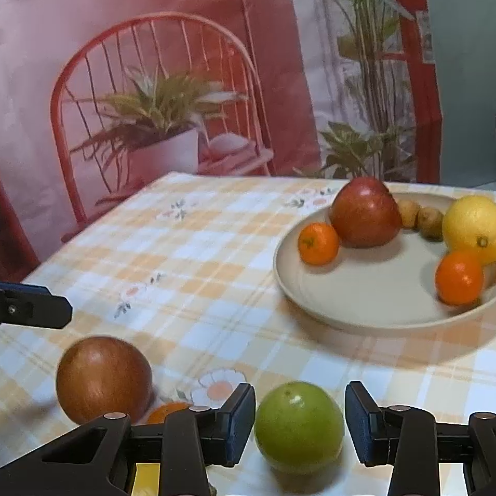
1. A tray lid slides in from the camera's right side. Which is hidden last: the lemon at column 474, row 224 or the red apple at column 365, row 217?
the red apple
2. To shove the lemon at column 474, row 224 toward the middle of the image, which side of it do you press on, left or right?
right
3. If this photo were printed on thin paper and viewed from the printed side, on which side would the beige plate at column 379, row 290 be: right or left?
right
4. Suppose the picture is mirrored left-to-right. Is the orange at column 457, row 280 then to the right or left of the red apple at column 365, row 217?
left
